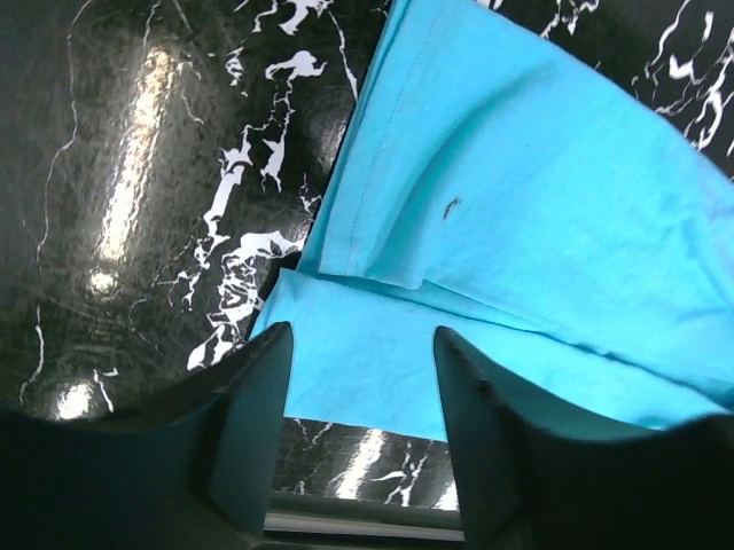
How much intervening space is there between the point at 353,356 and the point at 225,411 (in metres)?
0.158

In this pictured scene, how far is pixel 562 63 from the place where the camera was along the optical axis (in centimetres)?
19.6

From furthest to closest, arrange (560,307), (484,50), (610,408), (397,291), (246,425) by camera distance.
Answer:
(610,408), (560,307), (397,291), (484,50), (246,425)

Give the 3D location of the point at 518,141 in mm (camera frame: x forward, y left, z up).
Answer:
(207, -70, 64)

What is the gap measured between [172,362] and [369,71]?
16.4cm

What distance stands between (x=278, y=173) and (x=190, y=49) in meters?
0.056

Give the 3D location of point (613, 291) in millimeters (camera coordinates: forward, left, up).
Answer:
(258, -142, -7)

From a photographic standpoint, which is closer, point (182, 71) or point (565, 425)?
point (565, 425)

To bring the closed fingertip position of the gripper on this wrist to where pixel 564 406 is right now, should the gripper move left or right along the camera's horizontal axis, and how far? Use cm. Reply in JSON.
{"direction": "right", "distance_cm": 3.9}

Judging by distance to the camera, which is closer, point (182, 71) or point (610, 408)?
point (182, 71)

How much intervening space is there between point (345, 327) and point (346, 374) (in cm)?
3.2

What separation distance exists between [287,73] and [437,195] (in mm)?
81

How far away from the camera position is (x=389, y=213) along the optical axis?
0.208 meters

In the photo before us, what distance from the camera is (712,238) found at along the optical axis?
9.85 inches

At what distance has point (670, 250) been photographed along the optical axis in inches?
10.04

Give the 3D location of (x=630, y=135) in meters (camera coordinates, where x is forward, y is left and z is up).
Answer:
(0.219, -0.130, 0.071)

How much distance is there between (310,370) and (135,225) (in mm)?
109

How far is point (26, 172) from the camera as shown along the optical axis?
171mm

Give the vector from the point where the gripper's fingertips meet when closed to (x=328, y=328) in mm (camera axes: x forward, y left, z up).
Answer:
(74, 18, -5)

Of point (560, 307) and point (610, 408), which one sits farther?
point (610, 408)

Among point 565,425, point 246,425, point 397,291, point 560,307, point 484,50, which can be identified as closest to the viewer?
point 565,425

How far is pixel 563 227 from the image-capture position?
0.234 meters

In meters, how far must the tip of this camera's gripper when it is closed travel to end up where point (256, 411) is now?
0.052

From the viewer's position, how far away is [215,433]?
0.254 ft

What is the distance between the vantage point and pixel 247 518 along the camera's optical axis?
99 millimetres

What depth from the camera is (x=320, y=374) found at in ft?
0.783

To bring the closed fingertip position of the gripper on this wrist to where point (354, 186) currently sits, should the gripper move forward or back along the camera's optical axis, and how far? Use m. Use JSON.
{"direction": "forward", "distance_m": 0.047}
